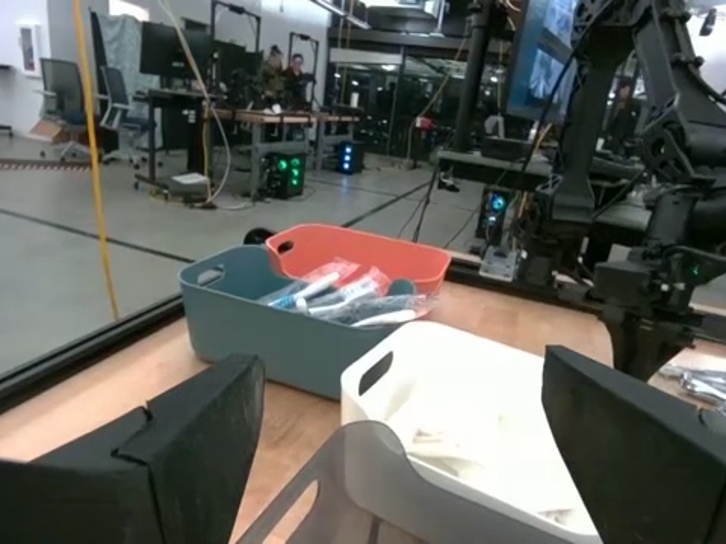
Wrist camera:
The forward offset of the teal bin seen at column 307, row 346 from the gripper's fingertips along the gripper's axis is 0.25 metres.
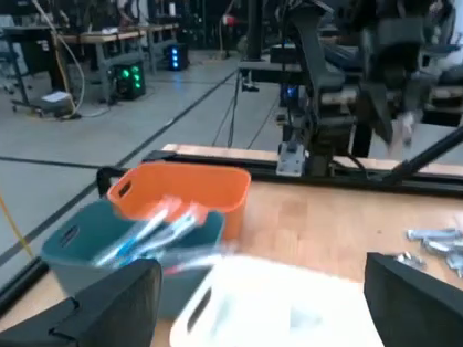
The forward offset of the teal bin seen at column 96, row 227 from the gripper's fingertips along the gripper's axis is 0.37 metres.
